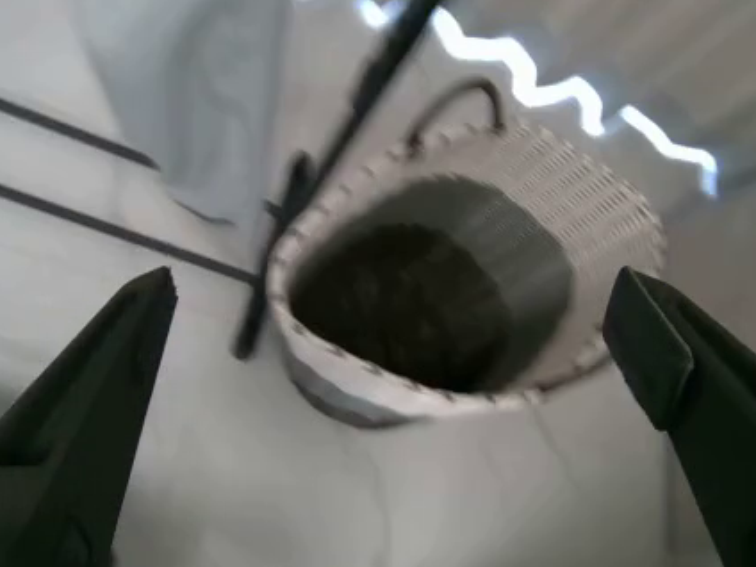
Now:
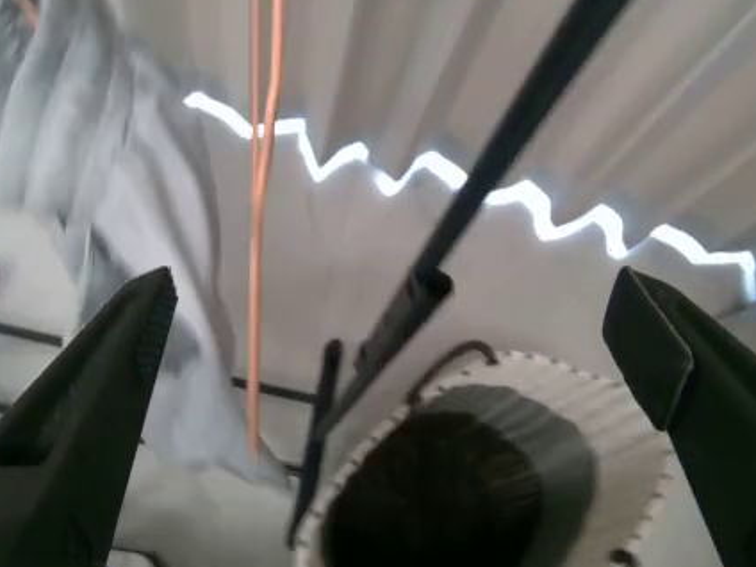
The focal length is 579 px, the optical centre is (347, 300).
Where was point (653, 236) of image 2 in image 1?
[625, 117]
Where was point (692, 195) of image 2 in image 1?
[676, 68]
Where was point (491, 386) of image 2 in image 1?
[477, 181]
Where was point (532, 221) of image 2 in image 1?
[511, 83]
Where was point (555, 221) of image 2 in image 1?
[539, 81]
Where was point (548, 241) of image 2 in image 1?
[526, 108]
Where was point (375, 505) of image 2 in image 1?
[329, 324]
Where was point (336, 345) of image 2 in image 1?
[303, 157]
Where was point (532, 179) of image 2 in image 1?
[515, 34]
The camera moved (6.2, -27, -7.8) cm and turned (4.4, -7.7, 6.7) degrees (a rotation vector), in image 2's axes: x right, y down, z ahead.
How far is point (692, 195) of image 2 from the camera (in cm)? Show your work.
Match in image 1: (676, 68)
Lens distortion: small
Corrected for the turn = (676, 68) rotated by (-4.4, 7.7, -6.7) degrees = (745, 57)
Shift in y = 57 - 195 = -138 px
Pixels from centre = 57 - 300 = -243 px
Depth = (focal length * move down - pixels from centre * move ahead) / shift = (579 * (-27) - (-243) * (-7.8)) / (-138) = (-15633 - 1895.4) / (-138) = -17528.4 / (-138) = 127.0 cm
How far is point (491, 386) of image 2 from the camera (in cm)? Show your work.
Match in image 1: (477, 181)
Lens distortion: small
Corrected for the turn = (477, 181) rotated by (-4.4, 7.7, -6.7) degrees = (546, 204)
Shift in y = 204 - 386 = -182 px
Pixels from centre = 204 - 300 = -96 px
Depth = (focal length * move down - pixels from centre * move ahead) / shift = (579 * (-27) - (-96) * (-7.8)) / (-182) = (-15633 - 748.8) / (-182) = -16381.8 / (-182) = 90.0 cm
